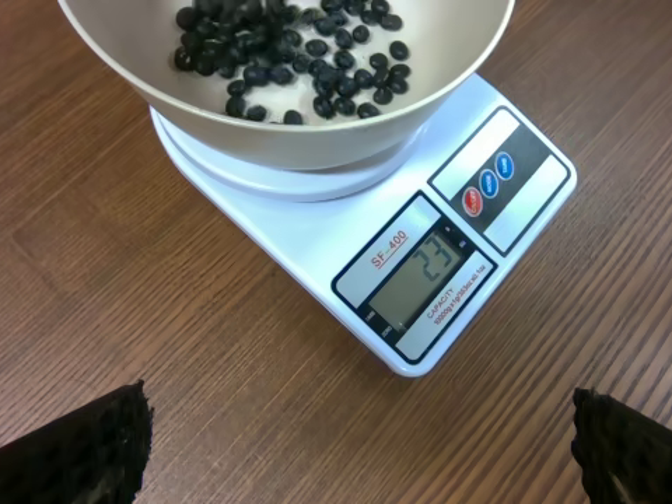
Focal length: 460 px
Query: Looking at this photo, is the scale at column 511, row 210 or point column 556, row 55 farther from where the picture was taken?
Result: Point column 556, row 55
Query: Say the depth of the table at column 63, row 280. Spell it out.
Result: Twenty-three centimetres
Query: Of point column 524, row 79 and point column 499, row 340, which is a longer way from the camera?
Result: Point column 524, row 79
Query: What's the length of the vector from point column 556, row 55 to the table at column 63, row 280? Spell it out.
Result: Thirty-two centimetres
